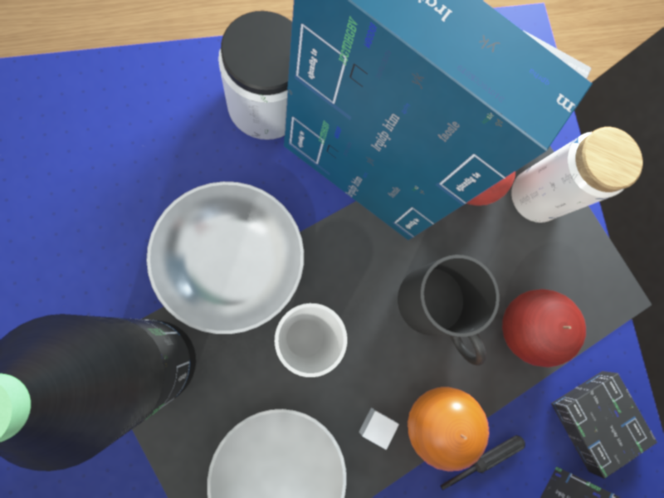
- Can you tell me whether the jar at (256, 72) or the box at (603, 423) is closer to the camera? Return JSON.
- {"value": "jar"}
- Is the screwdriver at (490, 459) set back farther from the camera than point (447, 164)? Return JSON.
- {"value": true}
- Which has more distance from the camera: point (595, 161) or the bowl at (225, 257)? Return JSON.
- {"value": "bowl at (225, 257)"}
- Distance from the bowl at (225, 257) to point (32, 444) (inches)? Roughly is fine. Return JSON.
- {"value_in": 12}
